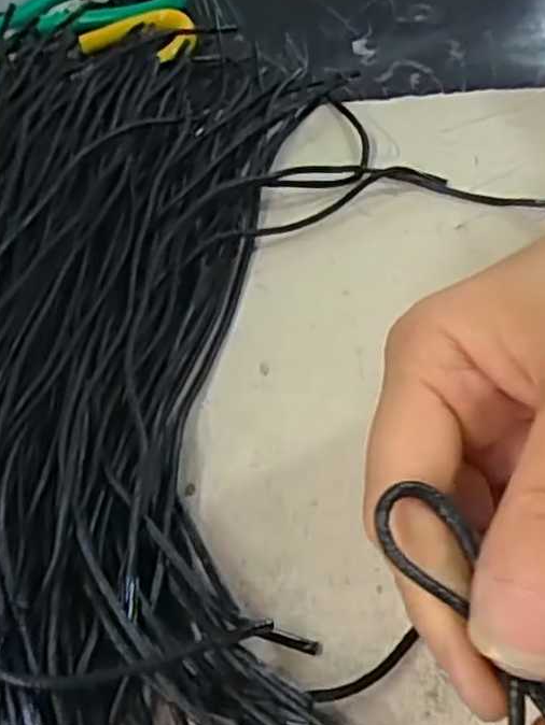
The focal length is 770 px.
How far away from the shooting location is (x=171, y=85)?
1.039 feet

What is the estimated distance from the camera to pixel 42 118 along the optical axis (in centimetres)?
29.5

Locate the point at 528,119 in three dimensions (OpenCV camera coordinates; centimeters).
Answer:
(10.2, -9.6, 29.7)

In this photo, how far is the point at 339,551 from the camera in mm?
210

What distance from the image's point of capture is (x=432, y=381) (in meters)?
0.16

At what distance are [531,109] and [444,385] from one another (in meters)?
0.19

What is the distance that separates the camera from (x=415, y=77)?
13.88 inches

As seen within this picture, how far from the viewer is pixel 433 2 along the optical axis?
1.290 ft

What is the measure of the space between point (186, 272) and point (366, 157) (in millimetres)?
93

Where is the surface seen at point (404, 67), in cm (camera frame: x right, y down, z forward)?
(6.3, -14.1, 35.8)

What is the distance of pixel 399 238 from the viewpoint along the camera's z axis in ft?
0.89

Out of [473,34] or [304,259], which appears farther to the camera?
[473,34]

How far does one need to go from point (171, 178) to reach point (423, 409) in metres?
0.17

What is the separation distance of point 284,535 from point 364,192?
0.439 ft

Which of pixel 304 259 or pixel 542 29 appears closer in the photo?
pixel 304 259

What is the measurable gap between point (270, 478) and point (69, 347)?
2.83 inches

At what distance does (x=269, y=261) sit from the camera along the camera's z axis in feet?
0.88

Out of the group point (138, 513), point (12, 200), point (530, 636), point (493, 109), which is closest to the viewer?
point (530, 636)

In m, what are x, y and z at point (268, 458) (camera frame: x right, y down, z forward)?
(-0.001, 0.028, 0.228)

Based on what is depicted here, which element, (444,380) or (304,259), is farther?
(304,259)

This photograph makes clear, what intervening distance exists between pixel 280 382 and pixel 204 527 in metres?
0.05

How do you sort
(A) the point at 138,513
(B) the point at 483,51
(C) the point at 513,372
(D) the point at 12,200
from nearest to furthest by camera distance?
(C) the point at 513,372 → (A) the point at 138,513 → (D) the point at 12,200 → (B) the point at 483,51

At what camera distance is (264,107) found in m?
0.31
